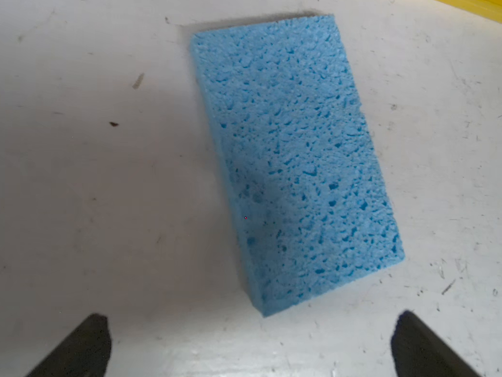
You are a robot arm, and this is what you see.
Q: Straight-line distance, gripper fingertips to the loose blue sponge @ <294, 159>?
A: 7.4 cm.
